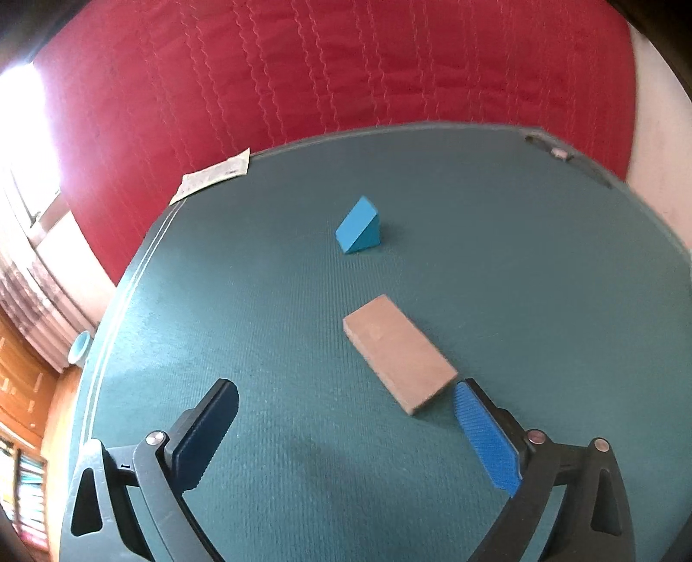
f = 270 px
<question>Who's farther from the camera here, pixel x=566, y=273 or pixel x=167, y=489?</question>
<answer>pixel x=566, y=273</answer>
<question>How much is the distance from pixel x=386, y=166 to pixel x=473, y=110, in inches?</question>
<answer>12.7 inches</answer>
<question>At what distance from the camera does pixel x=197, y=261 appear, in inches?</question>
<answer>8.8 inches</answer>
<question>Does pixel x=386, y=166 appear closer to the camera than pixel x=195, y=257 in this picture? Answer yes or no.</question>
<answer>no</answer>
